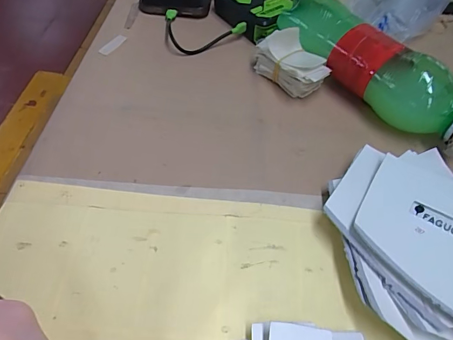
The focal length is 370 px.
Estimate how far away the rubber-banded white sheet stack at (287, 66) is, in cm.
34.3
